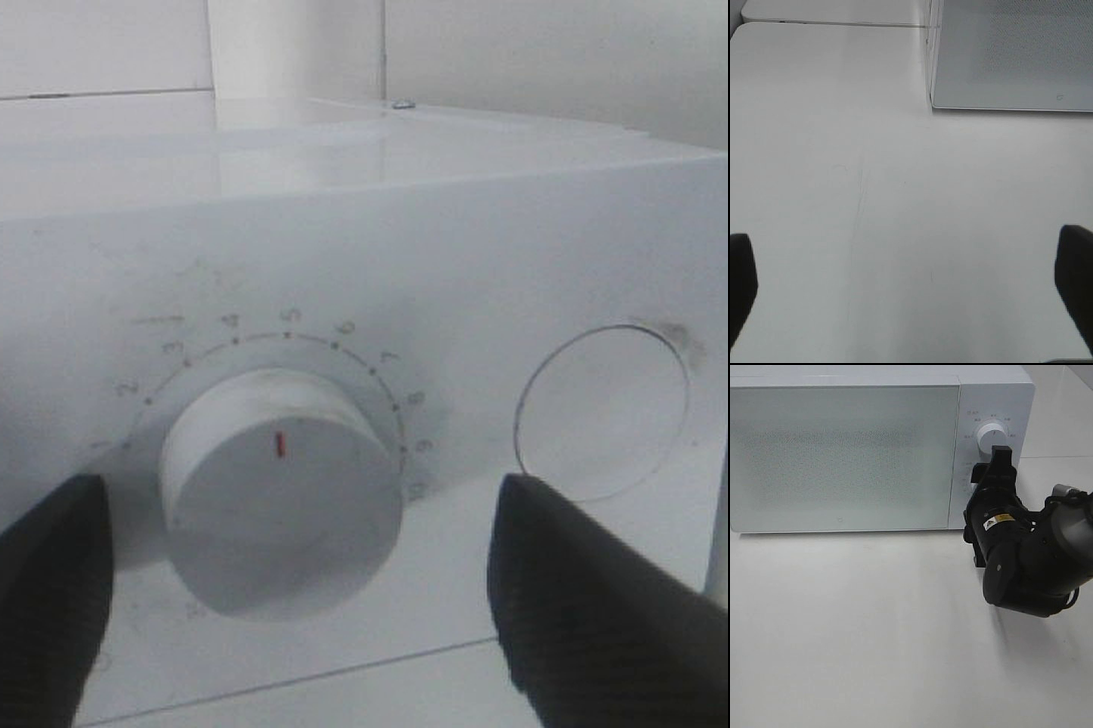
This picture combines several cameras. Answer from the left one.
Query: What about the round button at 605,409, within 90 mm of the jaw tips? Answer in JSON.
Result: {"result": true}
